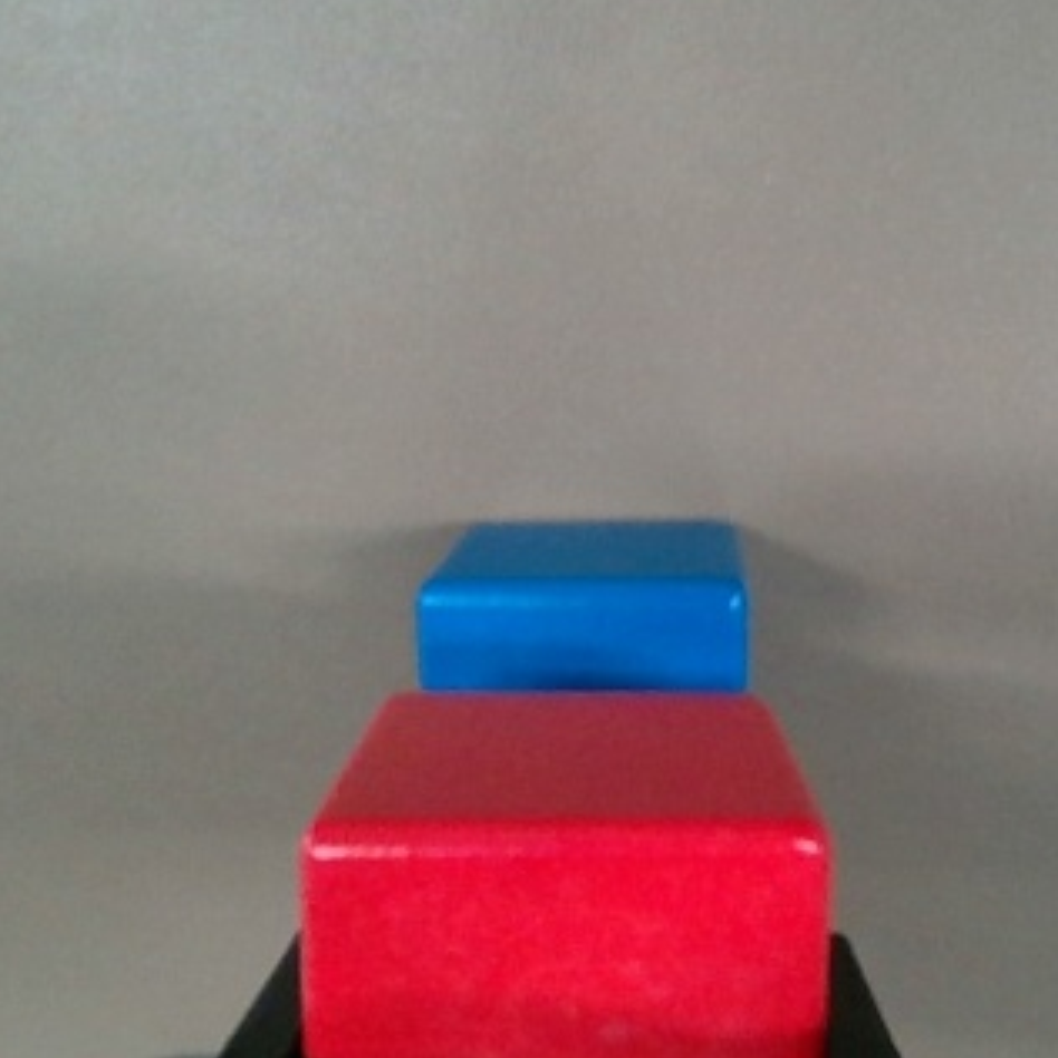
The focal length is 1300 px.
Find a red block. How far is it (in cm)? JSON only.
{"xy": [564, 885], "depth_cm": 12.4}
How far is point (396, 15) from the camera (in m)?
0.219
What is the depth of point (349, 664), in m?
0.242
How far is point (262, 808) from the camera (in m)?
0.248
